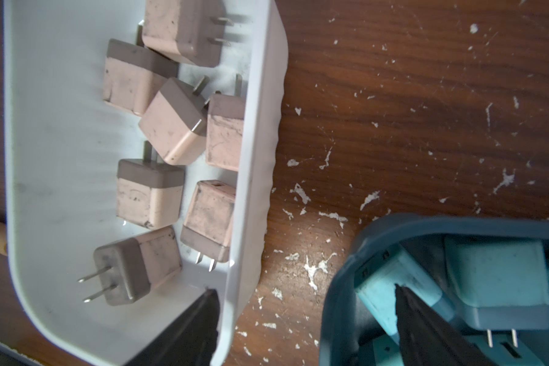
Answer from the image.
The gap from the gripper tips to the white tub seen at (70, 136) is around 0.200 m.
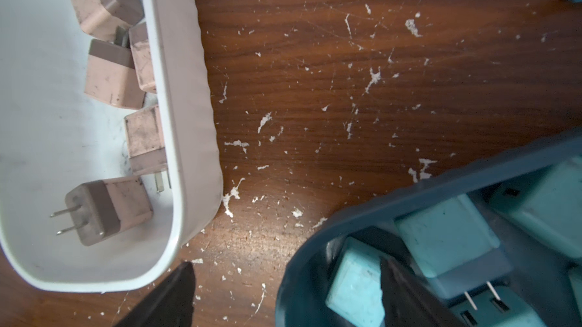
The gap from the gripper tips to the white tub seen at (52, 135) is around 0.232 m.
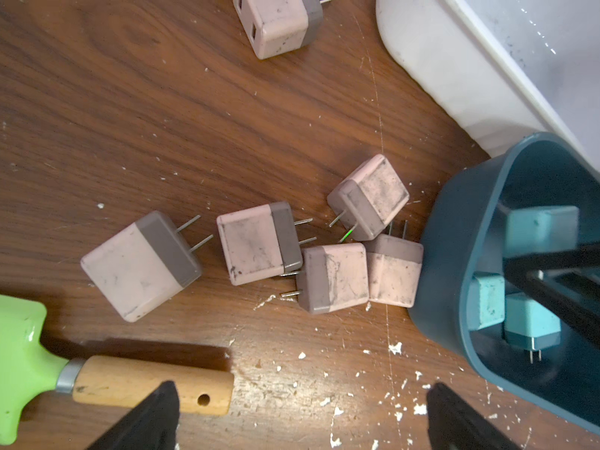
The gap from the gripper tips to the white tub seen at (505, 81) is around 0.213 m.
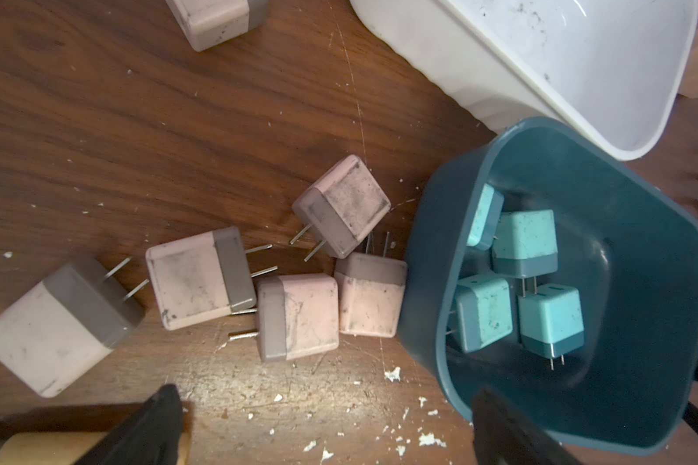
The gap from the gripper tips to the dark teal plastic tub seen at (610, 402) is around 0.294 m.
